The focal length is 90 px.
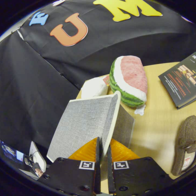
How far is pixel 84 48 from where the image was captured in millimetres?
549

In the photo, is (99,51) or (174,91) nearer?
(174,91)

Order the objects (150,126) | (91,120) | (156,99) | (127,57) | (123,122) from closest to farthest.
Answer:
(91,120) → (123,122) → (150,126) → (156,99) → (127,57)

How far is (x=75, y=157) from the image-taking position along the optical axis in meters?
0.075

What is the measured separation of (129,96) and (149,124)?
13.2 centimetres

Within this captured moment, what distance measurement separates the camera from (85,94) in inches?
16.39

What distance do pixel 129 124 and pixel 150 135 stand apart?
0.091m

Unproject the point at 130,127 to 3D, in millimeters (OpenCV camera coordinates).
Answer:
(103, 110, 251)

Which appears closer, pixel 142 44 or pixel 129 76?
pixel 129 76

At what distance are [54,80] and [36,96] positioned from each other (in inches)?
10.75

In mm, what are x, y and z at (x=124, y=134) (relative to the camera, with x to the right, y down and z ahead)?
(68, 113, 208)

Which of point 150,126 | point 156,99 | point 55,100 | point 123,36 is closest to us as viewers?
point 150,126

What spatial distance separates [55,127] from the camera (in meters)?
0.854

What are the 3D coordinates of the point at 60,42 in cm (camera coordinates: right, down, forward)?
(-32.6, -52.6, 53.3)

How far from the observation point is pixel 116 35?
39.4cm

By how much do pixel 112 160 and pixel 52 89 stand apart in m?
0.916

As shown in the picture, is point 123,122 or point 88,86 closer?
point 123,122

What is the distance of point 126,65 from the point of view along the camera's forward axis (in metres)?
0.309

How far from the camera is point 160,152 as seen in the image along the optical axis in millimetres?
153

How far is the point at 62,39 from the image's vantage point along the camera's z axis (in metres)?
0.505

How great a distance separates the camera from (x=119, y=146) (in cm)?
10.1

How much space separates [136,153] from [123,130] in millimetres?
115

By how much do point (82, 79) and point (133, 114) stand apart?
2.173ft
